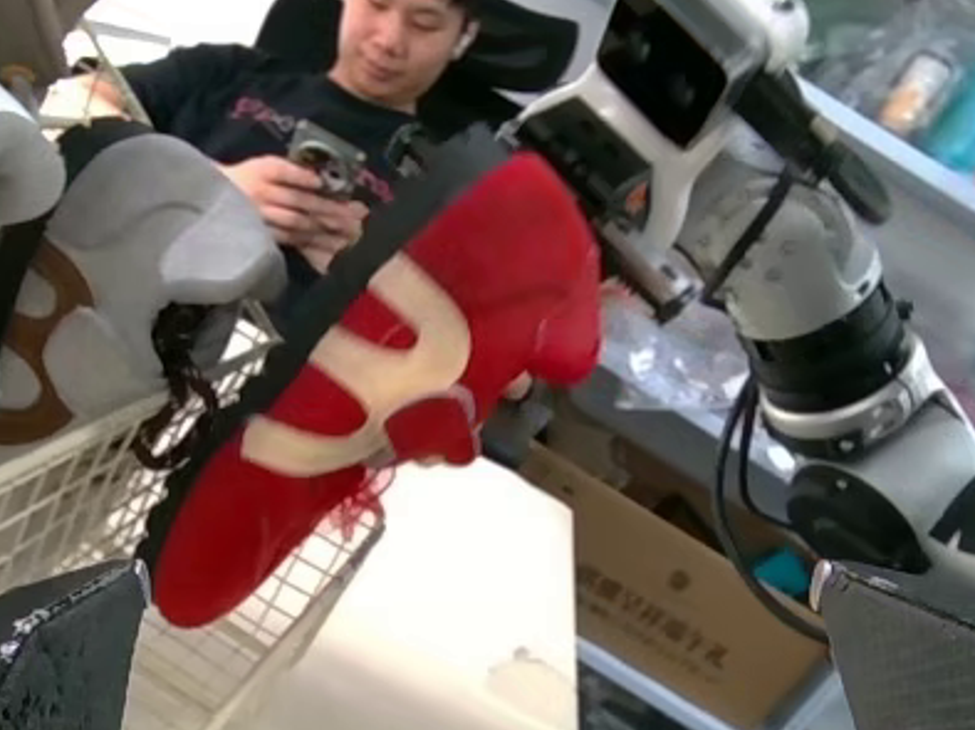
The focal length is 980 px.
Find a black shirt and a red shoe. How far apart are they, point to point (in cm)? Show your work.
Black shirt: at (226, 97), depth ~ 119.5 cm
Red shoe: at (473, 295), depth ~ 23.3 cm
Offset across the image ~ 50.6 cm
Depth offset = 119.5 - 23.3 = 96.2 cm
Straight-line distance = sqrt(offset across the image**2 + depth offset**2) = sqrt(50.6**2 + 96.2**2) = 108.7 cm
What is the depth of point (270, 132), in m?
1.15
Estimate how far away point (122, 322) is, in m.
0.25
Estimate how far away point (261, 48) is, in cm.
132.2
